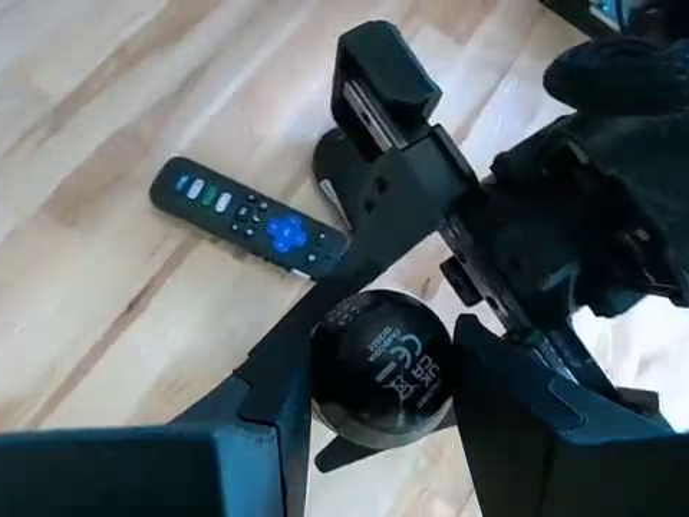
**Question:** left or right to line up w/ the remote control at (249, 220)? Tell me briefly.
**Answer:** From what I can see, left.

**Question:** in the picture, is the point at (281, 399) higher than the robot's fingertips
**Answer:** No.

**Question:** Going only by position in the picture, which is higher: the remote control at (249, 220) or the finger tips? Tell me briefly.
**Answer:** The remote control at (249, 220) is higher in the picture.

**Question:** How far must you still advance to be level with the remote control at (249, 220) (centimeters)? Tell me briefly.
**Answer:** 19.9 centimetres forward.

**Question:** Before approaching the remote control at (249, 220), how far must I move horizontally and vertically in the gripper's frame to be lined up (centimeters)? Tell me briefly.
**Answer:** You'd move 7.4 centimetres left and 2.8 centimetres down.

